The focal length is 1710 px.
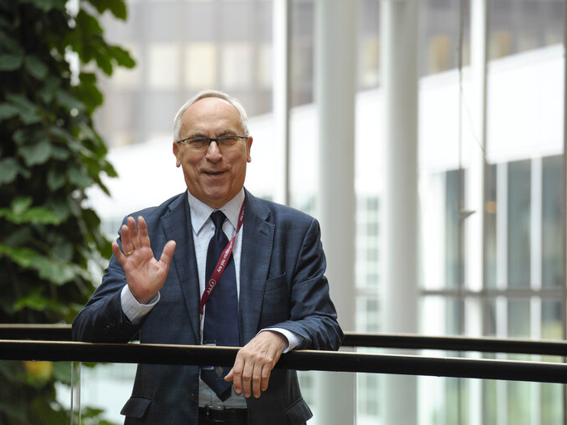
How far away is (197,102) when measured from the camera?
541 cm

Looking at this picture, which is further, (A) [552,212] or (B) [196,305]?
(A) [552,212]

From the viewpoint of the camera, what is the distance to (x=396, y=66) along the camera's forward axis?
15.6m

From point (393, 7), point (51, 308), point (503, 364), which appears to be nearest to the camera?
point (503, 364)

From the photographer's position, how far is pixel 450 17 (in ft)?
55.7

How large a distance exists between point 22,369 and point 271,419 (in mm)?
877

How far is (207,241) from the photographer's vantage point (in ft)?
17.8

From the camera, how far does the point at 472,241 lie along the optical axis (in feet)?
55.5

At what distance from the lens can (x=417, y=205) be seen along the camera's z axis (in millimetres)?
15794

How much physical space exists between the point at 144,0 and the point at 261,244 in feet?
38.2

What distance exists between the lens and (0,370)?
552 centimetres

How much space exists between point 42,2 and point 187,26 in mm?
7302

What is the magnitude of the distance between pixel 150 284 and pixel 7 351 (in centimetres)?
83

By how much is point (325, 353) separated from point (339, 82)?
337 inches

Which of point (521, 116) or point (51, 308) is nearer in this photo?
point (51, 308)

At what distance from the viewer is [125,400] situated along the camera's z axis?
216 inches

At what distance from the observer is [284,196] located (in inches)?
606

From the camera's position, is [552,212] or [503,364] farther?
[552,212]

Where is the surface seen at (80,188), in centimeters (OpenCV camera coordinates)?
(-116, -14, 982)

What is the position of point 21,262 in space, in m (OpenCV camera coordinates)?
(-1.41, 0.27, 9.20)

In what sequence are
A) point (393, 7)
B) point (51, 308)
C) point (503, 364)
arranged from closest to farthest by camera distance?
1. point (503, 364)
2. point (51, 308)
3. point (393, 7)

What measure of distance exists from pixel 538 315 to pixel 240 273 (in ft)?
39.5

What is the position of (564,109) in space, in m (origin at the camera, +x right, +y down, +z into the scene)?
(2.53, -0.92, 15.40)
